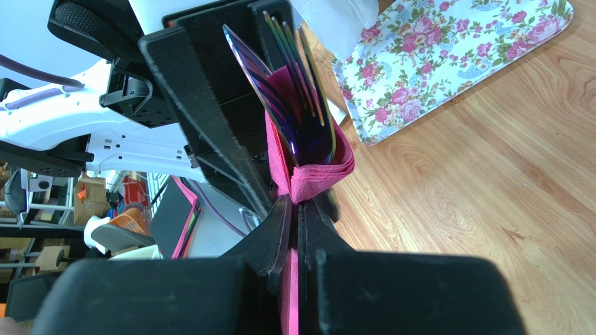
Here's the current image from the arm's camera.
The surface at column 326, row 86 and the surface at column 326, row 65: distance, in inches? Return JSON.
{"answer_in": 1.9}
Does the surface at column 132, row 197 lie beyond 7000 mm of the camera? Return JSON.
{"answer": false}
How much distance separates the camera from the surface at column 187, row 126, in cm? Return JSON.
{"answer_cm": 18.3}
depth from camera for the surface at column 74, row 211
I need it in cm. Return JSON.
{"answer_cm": 364.9}
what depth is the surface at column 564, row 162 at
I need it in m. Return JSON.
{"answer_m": 0.326}
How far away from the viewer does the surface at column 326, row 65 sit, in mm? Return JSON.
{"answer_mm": 613}
